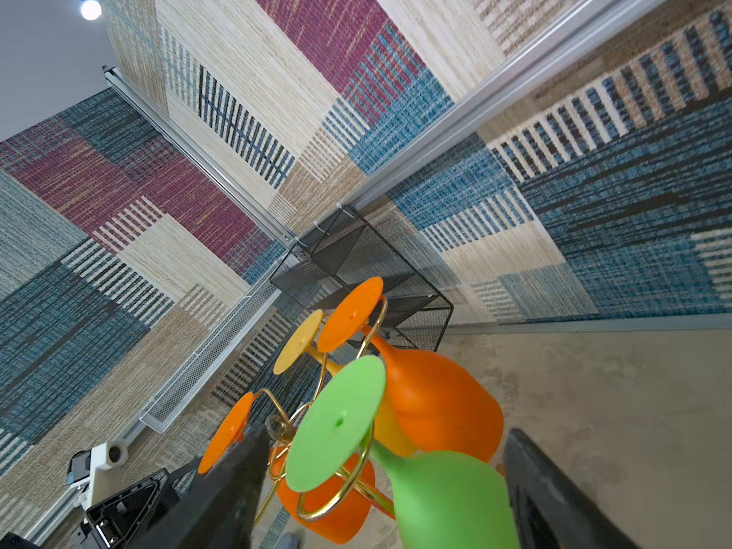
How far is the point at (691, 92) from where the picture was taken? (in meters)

About 0.255 meters from the camera.

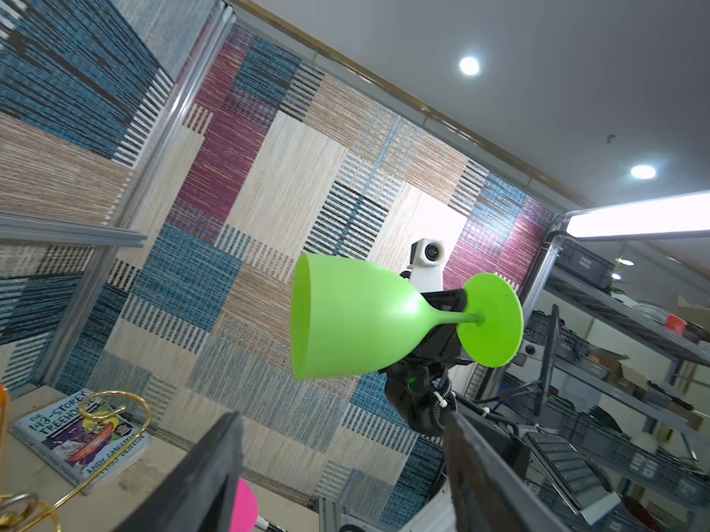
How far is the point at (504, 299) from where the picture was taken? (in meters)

About 0.261 meters from the camera.

